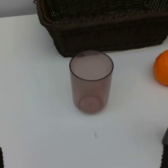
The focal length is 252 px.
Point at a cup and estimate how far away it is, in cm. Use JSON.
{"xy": [91, 81], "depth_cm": 37.6}
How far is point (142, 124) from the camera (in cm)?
44.0
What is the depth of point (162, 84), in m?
0.497
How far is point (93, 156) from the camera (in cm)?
40.4
